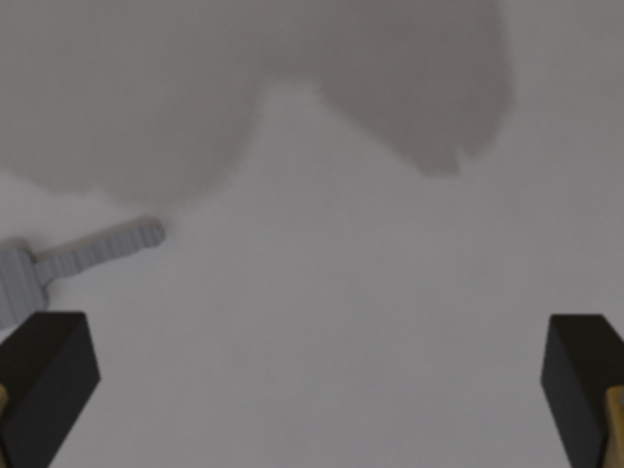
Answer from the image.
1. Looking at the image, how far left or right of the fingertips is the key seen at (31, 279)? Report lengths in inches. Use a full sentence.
With respect to the gripper tips, the lateral displacement of the key seen at (31, 279) is 2.9 inches left.
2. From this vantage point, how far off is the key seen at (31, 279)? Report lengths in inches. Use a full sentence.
From where the picture was taken, the key seen at (31, 279) is about 6.2 inches away.
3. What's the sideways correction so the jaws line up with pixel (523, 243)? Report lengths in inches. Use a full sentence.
The lateral move that lines the hand up with pixel (523, 243) is 1.9 inches right.
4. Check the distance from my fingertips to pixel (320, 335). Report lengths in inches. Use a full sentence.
Pixel (320, 335) sits 1.9 inches from the gripper's fingertips.
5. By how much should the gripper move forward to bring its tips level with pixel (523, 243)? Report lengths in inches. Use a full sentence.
Only counting the approach direction, pixel (523, 243) is forward of the fingertip plane by 2.1 inches.
